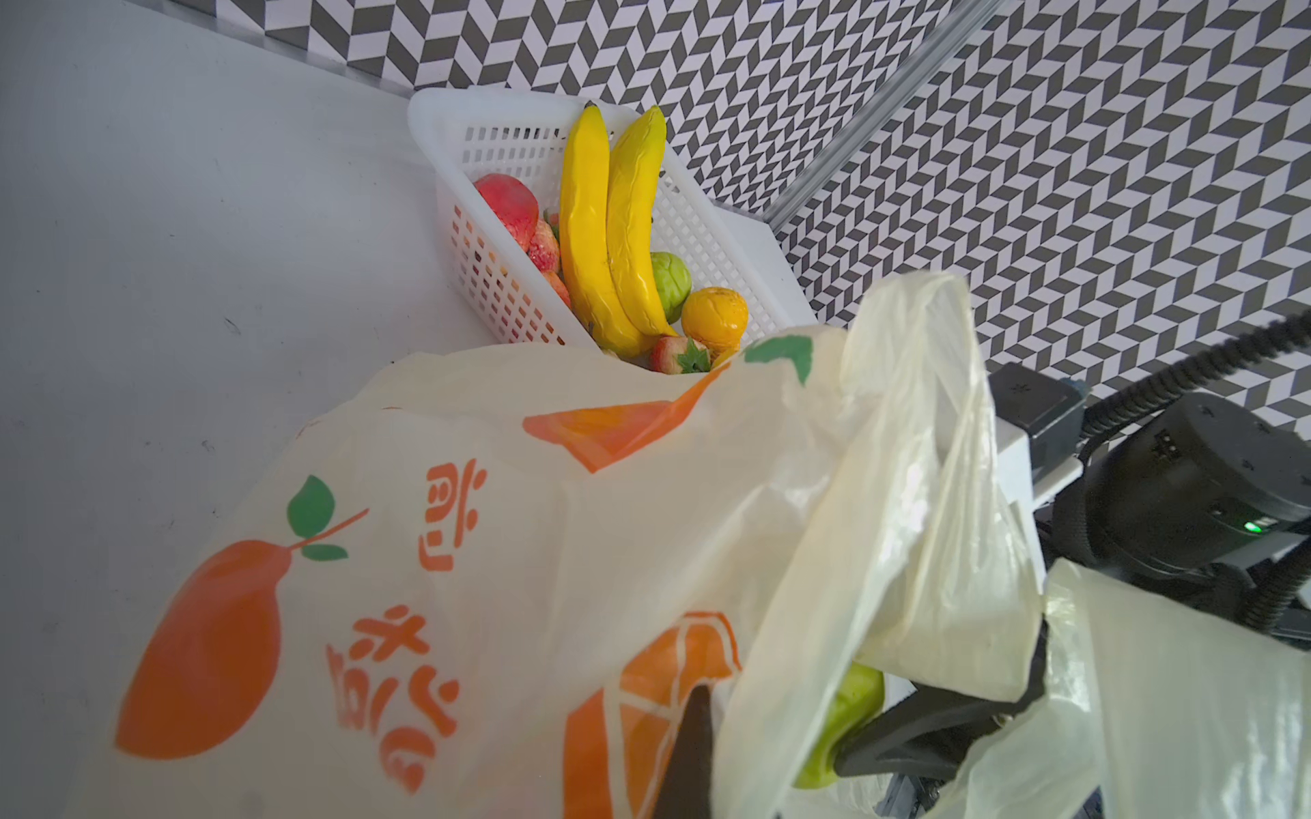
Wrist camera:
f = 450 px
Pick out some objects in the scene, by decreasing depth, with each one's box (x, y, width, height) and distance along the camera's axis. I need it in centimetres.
1. orange fruit: [681, 287, 68, 67], 44.0 cm
2. yellow banana: [560, 105, 95, 253], 37.9 cm
3. yellow banana: [606, 107, 71, 229], 37.8 cm
4. red apple: [475, 173, 64, 78], 32.4 cm
5. white plastic basket: [408, 88, 378, 258], 29.4 cm

